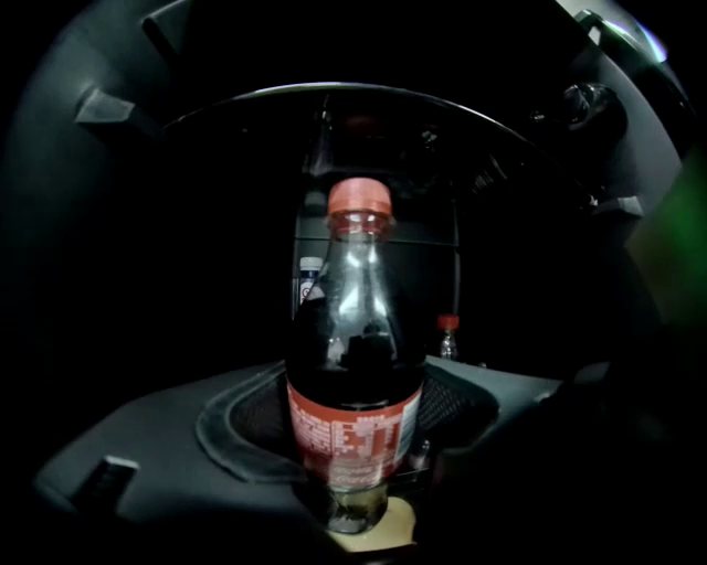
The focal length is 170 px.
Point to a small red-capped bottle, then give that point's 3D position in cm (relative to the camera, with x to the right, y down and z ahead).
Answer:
(445, 338), at (12.3, 7.6, 19.7)

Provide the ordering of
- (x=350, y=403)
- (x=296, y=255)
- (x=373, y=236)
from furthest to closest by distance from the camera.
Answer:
(x=296, y=255) > (x=373, y=236) > (x=350, y=403)

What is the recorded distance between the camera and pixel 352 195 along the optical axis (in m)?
0.097

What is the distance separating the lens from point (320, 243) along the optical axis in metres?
0.255

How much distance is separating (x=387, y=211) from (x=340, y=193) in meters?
0.032

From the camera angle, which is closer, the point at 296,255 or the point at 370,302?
the point at 370,302

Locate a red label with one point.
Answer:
[351, 441]

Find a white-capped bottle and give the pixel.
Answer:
(310,283)

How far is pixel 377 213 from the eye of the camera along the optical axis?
98mm

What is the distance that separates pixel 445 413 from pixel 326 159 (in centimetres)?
35.4

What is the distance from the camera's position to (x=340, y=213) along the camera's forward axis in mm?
99

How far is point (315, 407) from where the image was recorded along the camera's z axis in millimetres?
81

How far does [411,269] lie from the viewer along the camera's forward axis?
0.265 meters

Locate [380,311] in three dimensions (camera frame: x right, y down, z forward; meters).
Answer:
(0.015, 0.017, 0.090)

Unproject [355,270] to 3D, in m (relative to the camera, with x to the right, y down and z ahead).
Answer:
(0.002, -0.006, 0.097)

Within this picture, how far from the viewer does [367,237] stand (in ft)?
0.332

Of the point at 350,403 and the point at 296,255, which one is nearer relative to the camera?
the point at 350,403

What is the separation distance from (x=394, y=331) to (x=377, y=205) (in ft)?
0.248

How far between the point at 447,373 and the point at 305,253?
0.764 ft

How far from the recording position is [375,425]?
3.01 inches
